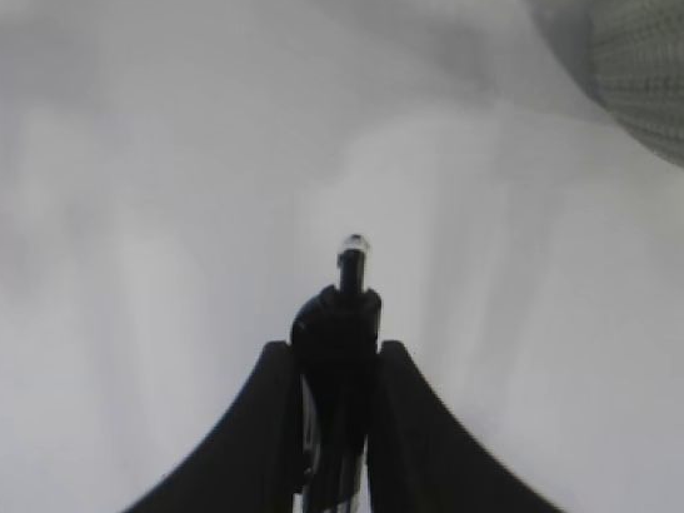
Looking through the camera, the spot at pixel (459, 209) is about 0.206 meters away.
Along the camera's viewing axis, the spot at pixel (544, 267) is 0.209 meters out.
The estimated depth of the spot at pixel (549, 481) from the camera is 0.226 meters.
The spot at pixel (219, 128) lies at roughly 0.202 meters from the camera.
The actual distance between the spot at pixel (293, 252) and the spot at pixel (459, 209) is close to 0.058 meters.
Relative to the camera, the spot at pixel (630, 285) sits at a depth of 0.210 meters.
